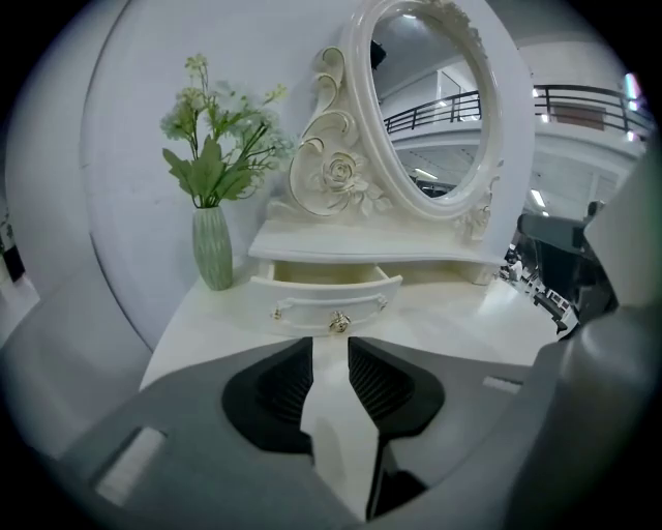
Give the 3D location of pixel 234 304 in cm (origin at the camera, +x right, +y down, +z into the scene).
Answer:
(-14.5, 6.2, 20.6)

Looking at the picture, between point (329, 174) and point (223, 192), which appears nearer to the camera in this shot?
point (223, 192)

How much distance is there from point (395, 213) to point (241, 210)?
324 millimetres

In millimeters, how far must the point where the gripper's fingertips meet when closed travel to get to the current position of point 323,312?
71

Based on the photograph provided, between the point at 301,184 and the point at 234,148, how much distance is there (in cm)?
12.2

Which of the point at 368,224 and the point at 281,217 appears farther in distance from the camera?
the point at 368,224

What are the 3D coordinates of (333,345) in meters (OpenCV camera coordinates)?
(0.002, 0.105, 0.186)

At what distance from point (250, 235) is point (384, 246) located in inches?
10.25

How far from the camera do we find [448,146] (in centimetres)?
258.1

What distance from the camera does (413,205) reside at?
0.32m

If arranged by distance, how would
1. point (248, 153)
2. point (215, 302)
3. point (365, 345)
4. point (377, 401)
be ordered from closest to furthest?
1. point (377, 401)
2. point (365, 345)
3. point (248, 153)
4. point (215, 302)

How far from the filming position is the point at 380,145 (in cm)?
23.7

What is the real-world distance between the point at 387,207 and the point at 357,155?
0.13 meters

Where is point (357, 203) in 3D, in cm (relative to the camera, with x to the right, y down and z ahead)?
(5.1, -12.0, 29.8)

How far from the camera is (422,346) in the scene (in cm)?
19.4

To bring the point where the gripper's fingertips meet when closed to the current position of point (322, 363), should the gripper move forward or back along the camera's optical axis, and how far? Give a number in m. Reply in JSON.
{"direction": "forward", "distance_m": 0.051}

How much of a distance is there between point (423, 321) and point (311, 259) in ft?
0.72

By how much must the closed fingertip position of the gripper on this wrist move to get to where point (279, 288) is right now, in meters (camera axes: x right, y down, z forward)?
(-0.061, -0.028, 0.045)

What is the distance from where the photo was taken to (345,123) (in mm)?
210

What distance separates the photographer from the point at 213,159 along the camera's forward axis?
0.457 feet

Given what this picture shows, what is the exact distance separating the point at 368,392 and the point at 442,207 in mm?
432

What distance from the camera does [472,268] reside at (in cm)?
37.9

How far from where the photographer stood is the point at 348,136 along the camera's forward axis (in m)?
0.23

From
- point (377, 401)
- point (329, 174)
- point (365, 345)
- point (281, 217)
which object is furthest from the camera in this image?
point (281, 217)

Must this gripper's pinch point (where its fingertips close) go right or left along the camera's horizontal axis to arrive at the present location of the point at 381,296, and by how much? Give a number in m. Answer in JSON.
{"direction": "right", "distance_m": 0.059}

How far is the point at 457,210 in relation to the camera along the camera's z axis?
0.36 metres

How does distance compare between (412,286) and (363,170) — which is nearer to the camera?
(363,170)
